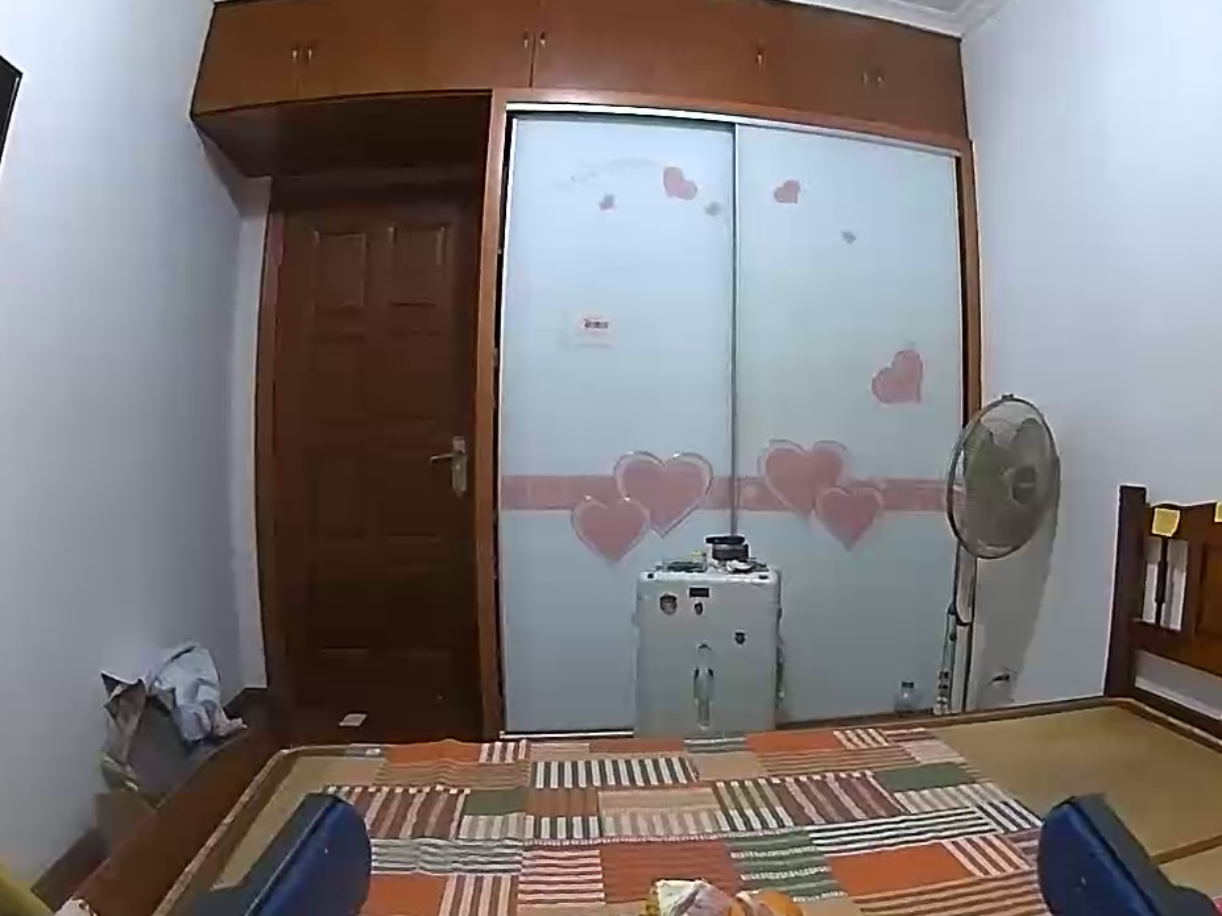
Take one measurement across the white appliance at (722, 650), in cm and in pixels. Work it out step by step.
Physical size ≈ 36.0 cm
Edges: (636, 650), (777, 651)
Size in pixels = √((777 − 636)² + (651 − 650)²) = 141 px
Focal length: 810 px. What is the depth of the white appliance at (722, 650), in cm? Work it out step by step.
Depth = focal length × physical size ÷ size in pixels = 810 × 36.0 ÷ 141 = 206.8 cm
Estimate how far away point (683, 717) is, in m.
2.082
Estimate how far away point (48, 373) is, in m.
1.343
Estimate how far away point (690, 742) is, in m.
1.579
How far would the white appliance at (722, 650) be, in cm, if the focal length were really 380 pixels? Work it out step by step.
Depth = focal length × physical size ÷ size in pixels = 380 × 36.0 ÷ 141 = 97.0 cm
